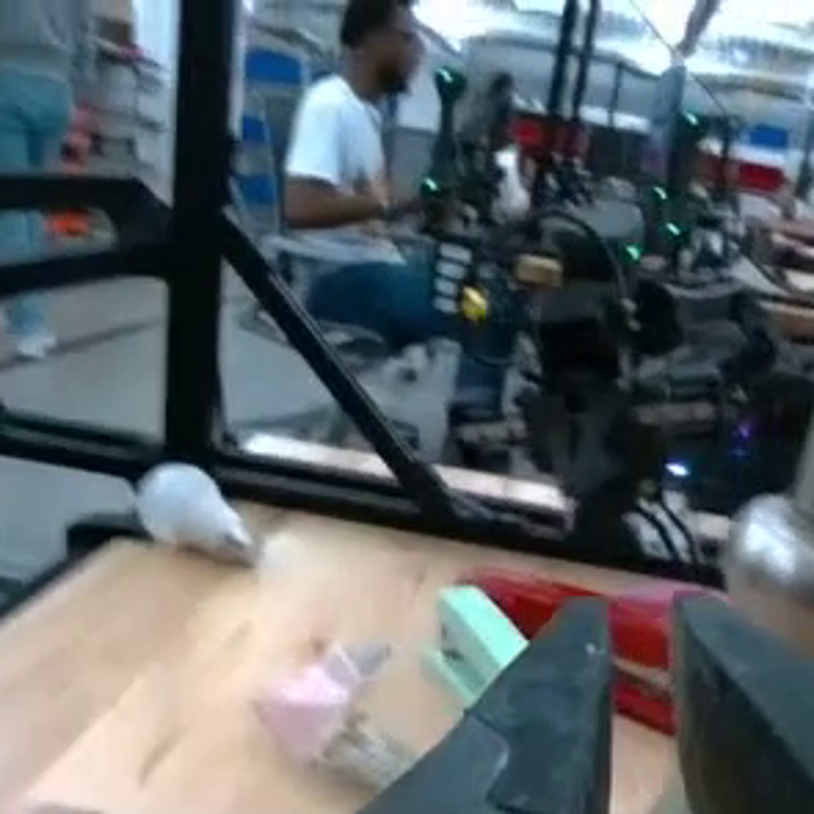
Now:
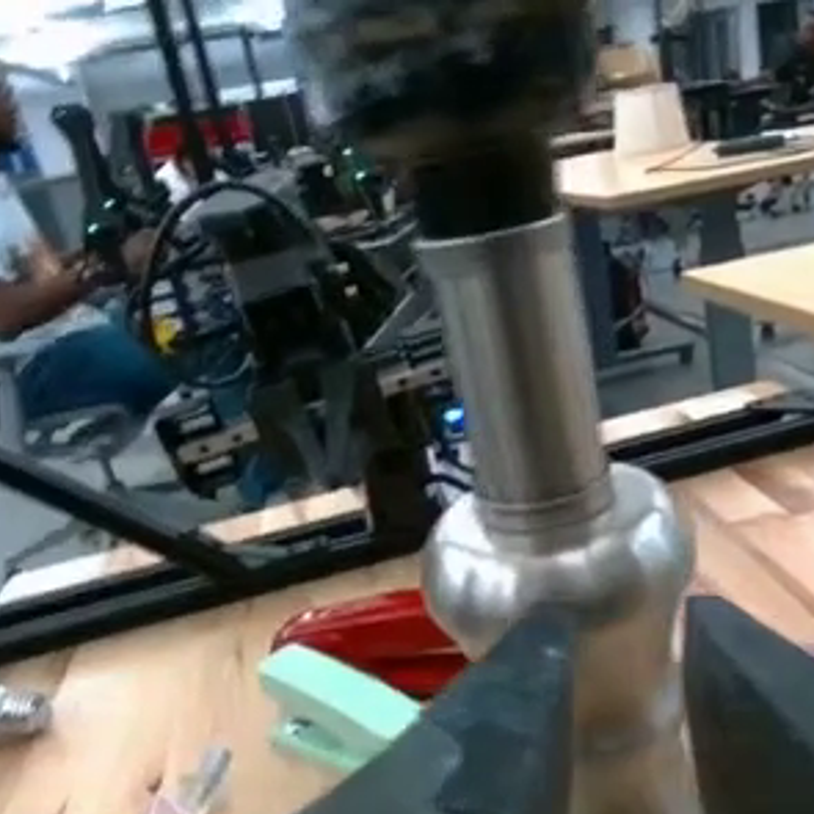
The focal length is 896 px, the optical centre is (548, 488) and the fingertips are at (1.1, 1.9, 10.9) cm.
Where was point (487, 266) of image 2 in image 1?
out of view
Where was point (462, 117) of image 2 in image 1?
out of view
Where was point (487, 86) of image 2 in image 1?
out of view
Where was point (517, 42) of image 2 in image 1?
out of view
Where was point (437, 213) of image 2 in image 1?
out of view
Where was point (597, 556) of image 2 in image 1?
out of view
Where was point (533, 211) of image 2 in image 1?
out of view
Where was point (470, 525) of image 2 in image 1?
[773, 514]
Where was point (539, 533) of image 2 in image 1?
out of view
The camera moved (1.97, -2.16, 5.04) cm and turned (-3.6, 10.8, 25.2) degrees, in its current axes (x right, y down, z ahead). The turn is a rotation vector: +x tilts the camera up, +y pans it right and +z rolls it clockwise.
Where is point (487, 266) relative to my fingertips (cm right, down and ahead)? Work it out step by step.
Match in image 1: out of view, so can't triangulate
Estimated depth: about 10.4 cm
Right of the camera = (x - centre x) * depth / focal length = (487 - 548) * 10.4 / 896 = -0.7 cm
Down from the camera = (y - centre y) * depth / focal length = (266 - 488) * 10.4 / 896 = -2.6 cm
From the fingertips = (right, down, depth) - fingertips = (-0.7, -2.6, 10.4) - (1.1, 1.9, 10.9) = (-1.8, -4.5, -0.5) cm
Is that point where the fingertips would close? no
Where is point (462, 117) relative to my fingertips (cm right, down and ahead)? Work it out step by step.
Match in image 1: out of view, so can't triangulate
Estimated depth: about 9.6 cm
Right of the camera = (x - centre x) * depth / focal length = (462 - 548) * 9.6 / 896 = -0.9 cm
Down from the camera = (y - centre y) * depth / focal length = (117 - 488) * 9.6 / 896 = -4.0 cm
From the fingertips = (right, down, depth) - fingertips = (-0.9, -4.0, 9.6) - (1.1, 1.9, 10.9) = (-2.0, -5.9, -1.3) cm
Is that point where the fingertips would close? no
